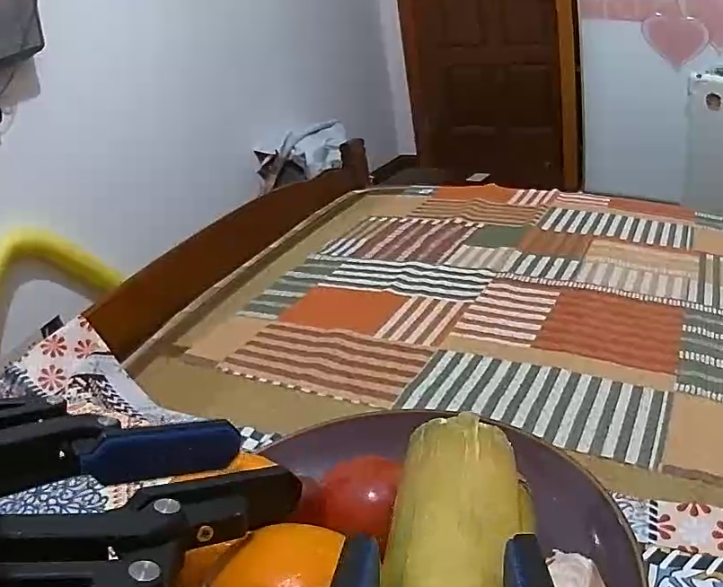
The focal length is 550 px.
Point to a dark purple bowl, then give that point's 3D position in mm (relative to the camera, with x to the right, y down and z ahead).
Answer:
[577,504], at (83, 79, 190)

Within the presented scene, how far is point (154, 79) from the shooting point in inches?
60.20

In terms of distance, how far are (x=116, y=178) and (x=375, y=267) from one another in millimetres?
936

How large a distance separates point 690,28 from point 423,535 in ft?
6.408

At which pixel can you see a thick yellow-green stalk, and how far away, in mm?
[442,541], 119 mm

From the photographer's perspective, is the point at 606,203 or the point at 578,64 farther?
the point at 578,64

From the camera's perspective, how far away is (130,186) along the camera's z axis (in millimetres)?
1507

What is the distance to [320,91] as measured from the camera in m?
2.260

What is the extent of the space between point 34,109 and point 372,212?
922 mm

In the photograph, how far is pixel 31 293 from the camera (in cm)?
125.0

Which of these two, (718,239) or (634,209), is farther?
(634,209)

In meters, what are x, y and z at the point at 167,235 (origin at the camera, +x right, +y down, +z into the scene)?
(-0.597, -0.198, 1.650)

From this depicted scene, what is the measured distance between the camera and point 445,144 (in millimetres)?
2767

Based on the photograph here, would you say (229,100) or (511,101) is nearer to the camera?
(229,100)

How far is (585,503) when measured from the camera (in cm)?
18.9

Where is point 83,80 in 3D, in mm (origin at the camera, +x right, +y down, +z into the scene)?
(-762, -620, 1318)

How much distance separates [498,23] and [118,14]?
5.486 ft

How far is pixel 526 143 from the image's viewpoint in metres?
2.528

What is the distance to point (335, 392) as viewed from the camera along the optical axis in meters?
0.647
